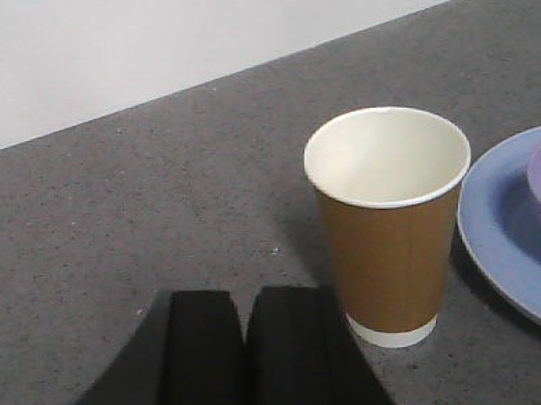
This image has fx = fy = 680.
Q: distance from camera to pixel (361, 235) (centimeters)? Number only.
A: 36.9
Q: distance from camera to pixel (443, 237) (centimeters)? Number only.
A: 37.6
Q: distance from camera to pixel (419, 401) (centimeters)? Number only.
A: 40.7
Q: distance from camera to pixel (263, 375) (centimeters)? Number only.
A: 9.2
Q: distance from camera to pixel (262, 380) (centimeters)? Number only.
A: 9.1
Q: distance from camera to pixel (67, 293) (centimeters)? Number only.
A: 50.9
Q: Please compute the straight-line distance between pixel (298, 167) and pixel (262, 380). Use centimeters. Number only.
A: 49.9
